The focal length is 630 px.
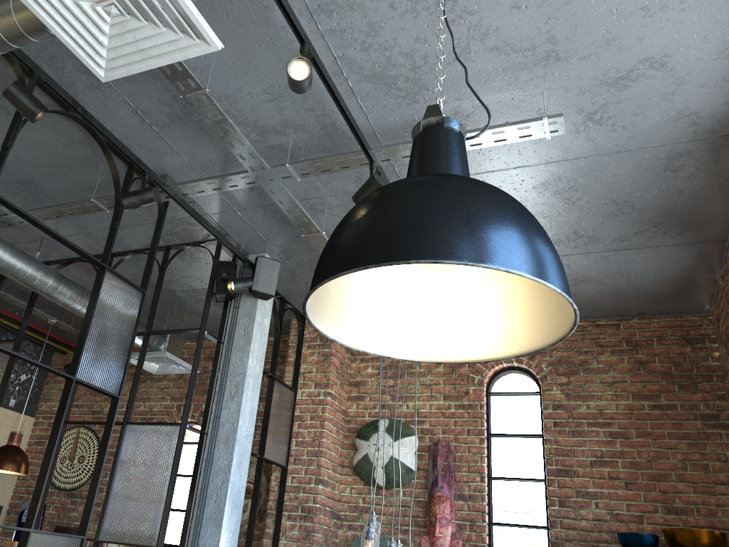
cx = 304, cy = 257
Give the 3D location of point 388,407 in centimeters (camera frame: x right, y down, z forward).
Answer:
(67, 121, 505)

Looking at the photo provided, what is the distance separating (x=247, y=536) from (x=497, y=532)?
5.78ft

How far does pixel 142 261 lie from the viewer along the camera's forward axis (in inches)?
184

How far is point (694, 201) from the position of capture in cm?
325

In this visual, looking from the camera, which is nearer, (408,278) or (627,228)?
(408,278)

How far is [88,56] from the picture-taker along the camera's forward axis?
2.15 meters

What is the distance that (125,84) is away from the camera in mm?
2929

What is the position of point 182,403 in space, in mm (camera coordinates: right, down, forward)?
(-1153, 1381, 5928)

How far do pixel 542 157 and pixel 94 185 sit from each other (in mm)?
2532

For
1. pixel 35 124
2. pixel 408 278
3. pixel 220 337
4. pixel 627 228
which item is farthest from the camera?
pixel 220 337

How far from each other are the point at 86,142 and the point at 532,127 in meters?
2.27

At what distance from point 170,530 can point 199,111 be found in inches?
162

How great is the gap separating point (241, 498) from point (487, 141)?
249cm

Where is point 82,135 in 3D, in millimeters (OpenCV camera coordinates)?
(-1182, -646, 3334)

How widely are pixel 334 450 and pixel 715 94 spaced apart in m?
3.50

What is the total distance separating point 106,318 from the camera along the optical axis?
10.5 feet

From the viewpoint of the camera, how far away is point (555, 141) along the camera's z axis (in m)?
2.95

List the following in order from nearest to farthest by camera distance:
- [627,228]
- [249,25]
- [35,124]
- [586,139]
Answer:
1. [249,25]
2. [586,139]
3. [35,124]
4. [627,228]

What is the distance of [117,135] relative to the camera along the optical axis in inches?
130

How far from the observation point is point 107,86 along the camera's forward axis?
296 cm

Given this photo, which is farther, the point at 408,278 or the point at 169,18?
the point at 169,18

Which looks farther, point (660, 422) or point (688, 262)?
point (660, 422)

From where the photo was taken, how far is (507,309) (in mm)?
1416
